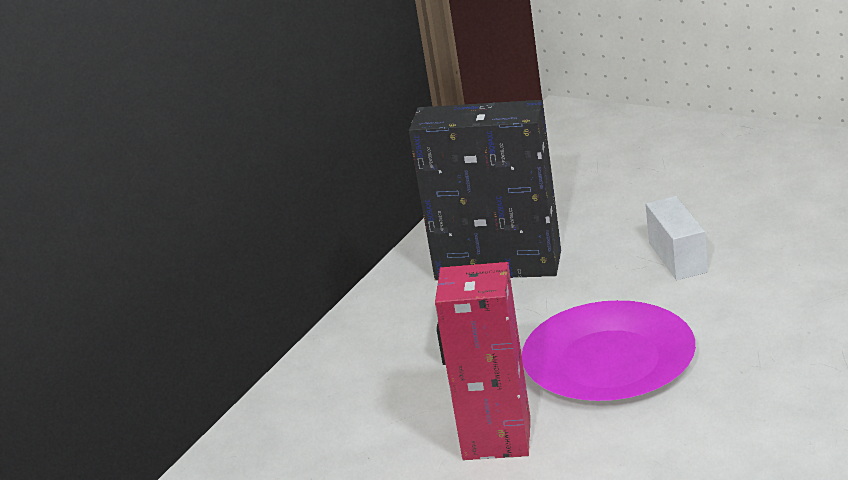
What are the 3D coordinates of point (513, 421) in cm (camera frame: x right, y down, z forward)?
(9.4, 19.0, 163.2)

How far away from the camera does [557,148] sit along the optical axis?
2.252 m

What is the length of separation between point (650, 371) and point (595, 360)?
68 millimetres

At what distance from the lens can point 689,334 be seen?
5.814 ft

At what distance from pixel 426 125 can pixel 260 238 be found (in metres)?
0.423

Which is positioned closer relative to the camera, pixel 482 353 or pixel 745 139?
pixel 482 353

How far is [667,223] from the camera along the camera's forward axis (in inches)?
75.10

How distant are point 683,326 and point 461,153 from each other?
0.339 metres

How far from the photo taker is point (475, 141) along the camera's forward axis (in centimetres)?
187.3

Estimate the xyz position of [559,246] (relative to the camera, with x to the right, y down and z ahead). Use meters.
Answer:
(0.173, 0.008, 1.990)

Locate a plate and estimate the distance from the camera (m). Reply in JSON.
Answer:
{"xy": [608, 350], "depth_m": 1.793}

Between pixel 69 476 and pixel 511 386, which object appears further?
pixel 69 476

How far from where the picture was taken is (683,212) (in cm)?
192.4

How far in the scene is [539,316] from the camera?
1.882 metres

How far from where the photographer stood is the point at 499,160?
6.172 feet

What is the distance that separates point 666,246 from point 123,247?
67.9 cm

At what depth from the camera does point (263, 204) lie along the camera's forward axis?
86.72 inches
